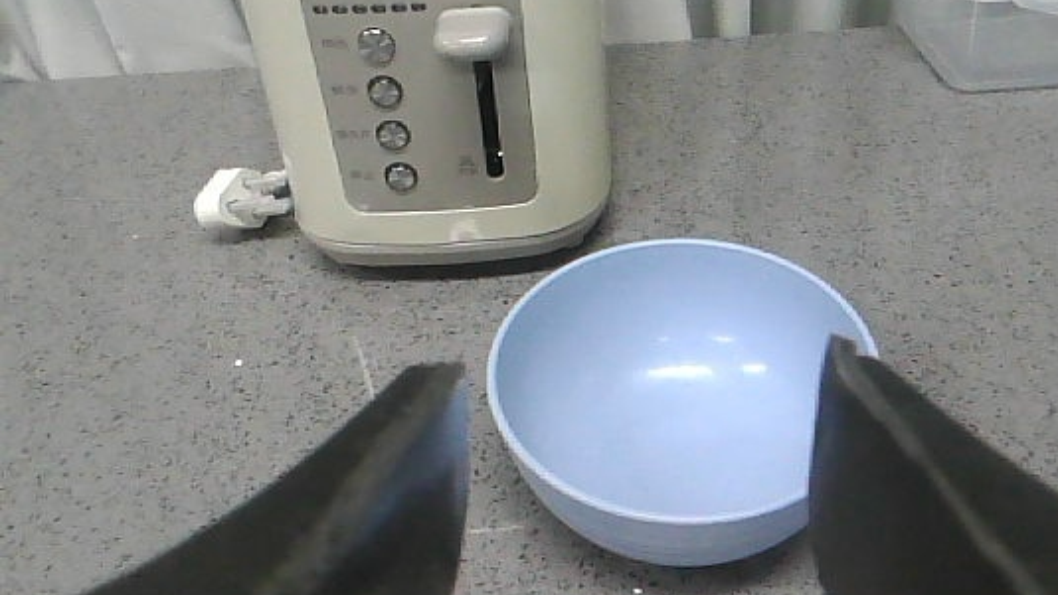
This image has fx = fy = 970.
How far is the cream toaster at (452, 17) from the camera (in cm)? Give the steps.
True size ≈ 14.0 cm
Edge pixels: (251, 33), (600, 6)
Size in the image = √((600 - 251)² + (33 - 6)²) = 350 px
Depth = focal length × true size / size in the image = 970 × 14.0 / 350 = 38.8 cm
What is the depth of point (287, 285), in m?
0.457
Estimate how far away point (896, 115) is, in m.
0.575
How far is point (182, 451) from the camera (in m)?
0.375
